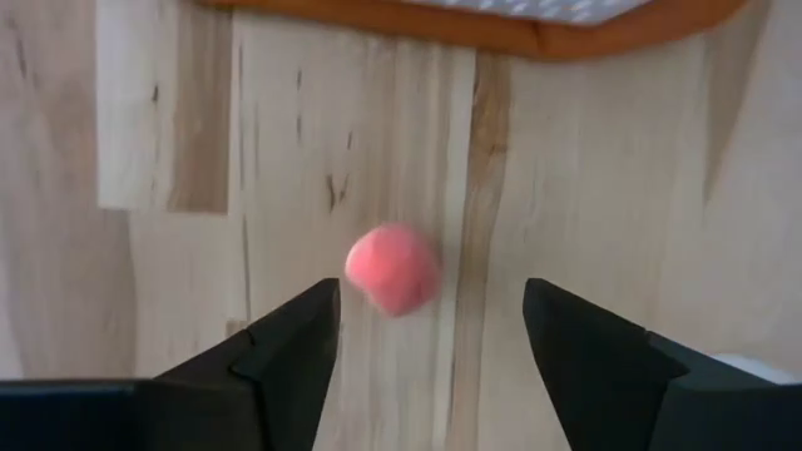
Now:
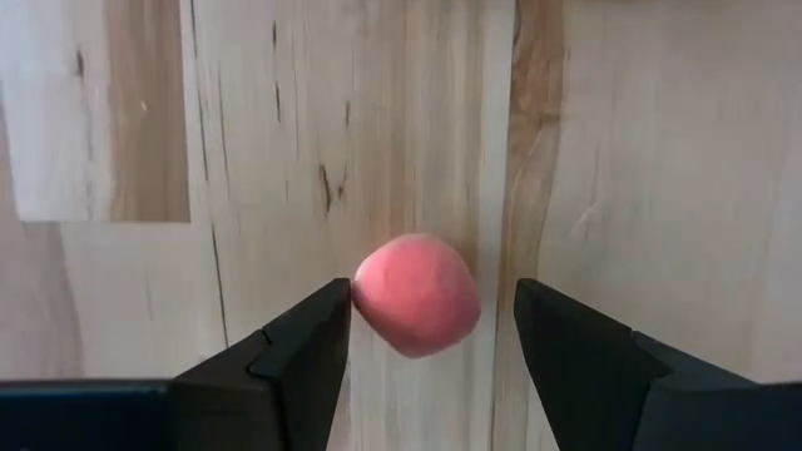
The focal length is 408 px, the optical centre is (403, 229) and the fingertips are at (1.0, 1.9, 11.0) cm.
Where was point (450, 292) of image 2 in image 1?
[420, 269]
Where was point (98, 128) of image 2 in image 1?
[164, 142]
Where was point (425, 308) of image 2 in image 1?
[401, 281]
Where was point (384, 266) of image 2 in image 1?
[372, 249]
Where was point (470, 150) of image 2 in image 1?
[439, 168]
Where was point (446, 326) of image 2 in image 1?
[417, 291]
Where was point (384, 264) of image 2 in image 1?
[372, 248]
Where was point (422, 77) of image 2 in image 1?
[406, 113]
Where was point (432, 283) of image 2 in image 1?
[406, 264]
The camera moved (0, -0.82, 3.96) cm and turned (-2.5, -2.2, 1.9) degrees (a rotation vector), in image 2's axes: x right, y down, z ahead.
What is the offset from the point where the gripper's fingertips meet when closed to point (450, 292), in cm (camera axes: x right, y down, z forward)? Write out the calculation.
Same point in image 1: (420, 269)
Lens distortion: small
Corrected for the turn = (420, 269) rotated by (2.5, 2.2, -1.9) degrees = (437, 250)
Parallax in y = 250 - 292 = -42 px
Pixels from centre = 250 - 229 = 21 px
Depth = (focal length * move down - pixels from centre * move ahead) / parallax = (408 * (-0.82) - 21 * 3.96) / (-42) = (-334.56 - 83.16) / (-42) = -417.72 / (-42) = 9.9 cm
Right of the camera = (x - centre x) * depth / focal length = (450 - 403) * 9.9 / 408 = 1.1 cm
Down from the camera = (y - centre y) * depth / focal length = (292 - 229) * 9.9 / 408 = 1.5 cm
Offset = (right, down, depth) - fingertips = (1.1, 1.5, 9.9) - (1.0, 1.9, 11.0) = (0.1, -0.4, -1.1) cm
Between the fingers? yes
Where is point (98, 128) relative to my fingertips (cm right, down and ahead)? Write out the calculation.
Same point in image 1: (164, 142)
Lens distortion: small
Corrected for the turn = (164, 142) rotated by (2.5, 2.2, -1.9) degrees = (179, 133)
Parallax in x = 179 - 98 = 81 px
Pixels from centre = 179 - 403 = -224 px
Depth = (focal length * move right - pixels from centre * move ahead) / parallax = (408 * 0 - (-224) * 3.96) / 81 = (0 - (-887.04)) / 81 = 887.04 / 81 = 11.0 cm
Right of the camera ~ -8.4 cm
Down from the camera ~ -2.8 cm
Offset = (right, down, depth) - fingertips = (-8.4, -2.8, 11.0) - (1.0, 1.9, 11.0) = (-9.4, -4.7, 0.0) cm
Between the fingers? no
